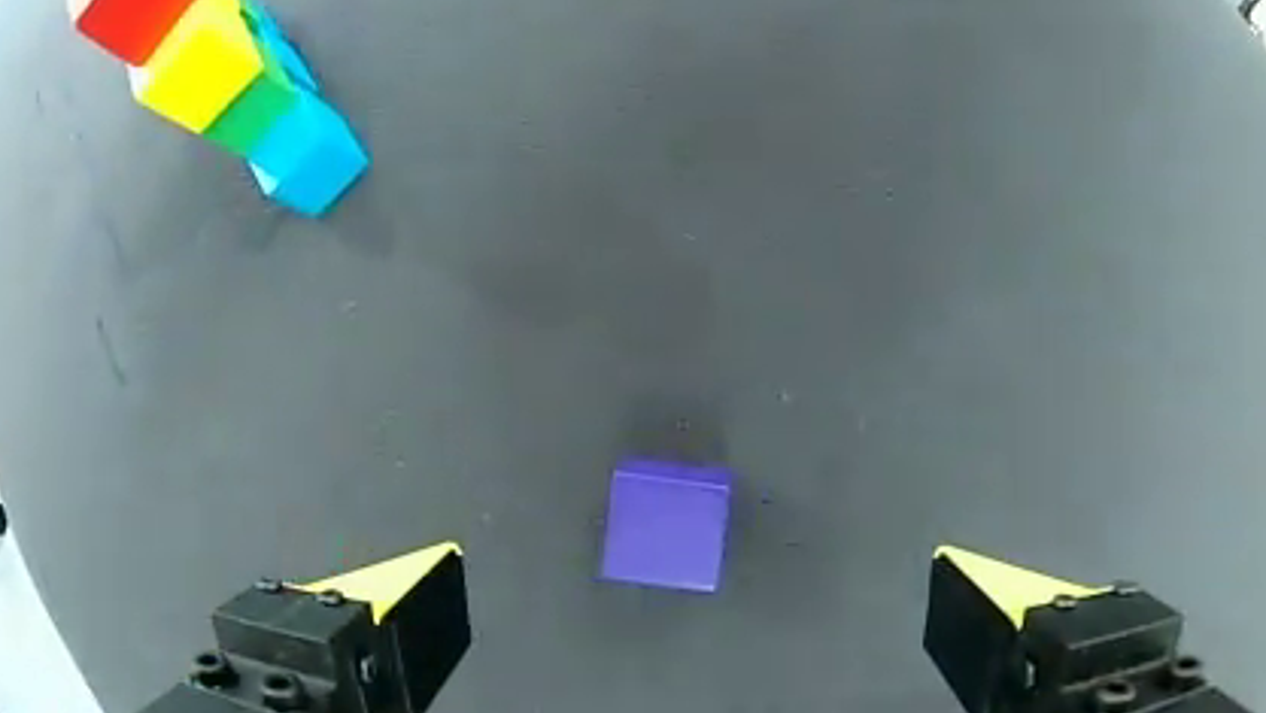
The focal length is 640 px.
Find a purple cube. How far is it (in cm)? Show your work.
Location: (666, 526)
Edge pixels: (604, 518), (728, 533)
Size in pixels = sqrt((728 - 604)**2 + (533 - 518)**2) = 125 px
Physical size ~ 3.2 cm
Depth = focal length * physical size / size in pixels = 640 * 3.2 / 125 = 16.4 cm
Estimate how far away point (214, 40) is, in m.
0.12
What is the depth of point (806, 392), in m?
0.19
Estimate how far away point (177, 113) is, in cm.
13.0
